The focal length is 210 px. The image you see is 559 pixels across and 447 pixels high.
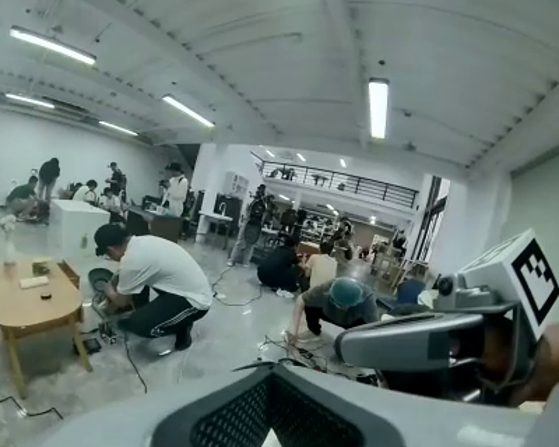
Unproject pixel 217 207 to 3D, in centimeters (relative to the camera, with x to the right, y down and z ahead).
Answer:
(-156.9, -43.2, 526.8)

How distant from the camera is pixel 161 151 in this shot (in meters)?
5.690

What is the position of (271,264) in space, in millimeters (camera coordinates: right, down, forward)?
(-109, 577, 2914)

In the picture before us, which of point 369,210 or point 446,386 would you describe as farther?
point 369,210

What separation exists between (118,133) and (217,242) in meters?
4.060

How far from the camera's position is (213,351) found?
52.59 inches

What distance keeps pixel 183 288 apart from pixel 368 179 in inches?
227.63

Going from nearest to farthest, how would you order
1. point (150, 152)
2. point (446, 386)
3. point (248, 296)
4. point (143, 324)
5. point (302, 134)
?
point (446, 386)
point (143, 324)
point (248, 296)
point (302, 134)
point (150, 152)

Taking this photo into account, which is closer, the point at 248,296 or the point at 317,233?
the point at 248,296

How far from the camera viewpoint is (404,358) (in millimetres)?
108

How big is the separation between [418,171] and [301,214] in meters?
2.878

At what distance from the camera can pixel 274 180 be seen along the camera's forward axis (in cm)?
590.8

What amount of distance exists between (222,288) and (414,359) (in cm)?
271.2

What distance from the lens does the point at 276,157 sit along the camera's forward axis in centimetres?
595.4

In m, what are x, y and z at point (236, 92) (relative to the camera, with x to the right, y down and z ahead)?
(-0.660, -2.127, 3.202)

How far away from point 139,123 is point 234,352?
19.827ft

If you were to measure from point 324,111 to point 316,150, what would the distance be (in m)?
1.090

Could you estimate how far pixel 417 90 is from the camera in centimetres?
200.6

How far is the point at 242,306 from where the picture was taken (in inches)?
87.85

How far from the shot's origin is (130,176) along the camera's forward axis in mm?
5081

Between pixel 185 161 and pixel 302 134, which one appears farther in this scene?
pixel 185 161

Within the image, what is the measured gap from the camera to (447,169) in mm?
3198

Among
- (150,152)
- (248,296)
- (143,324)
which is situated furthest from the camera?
(150,152)
